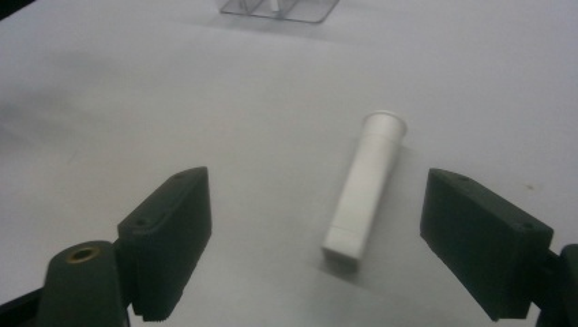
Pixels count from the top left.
<question>Does the gap between the lens and the tube at (x=367, y=184) exceed 7.1 centimetres? True or false?</question>
<answer>True</answer>
<question>How far off is point (x=160, y=296) from whoever took this picture in centimeters? Roughly is fine.</question>
<answer>7 centimetres</answer>
<question>What is the depth value of point (x=29, y=286) in centimeters? Roughly is fine.</question>
<answer>17 centimetres</answer>
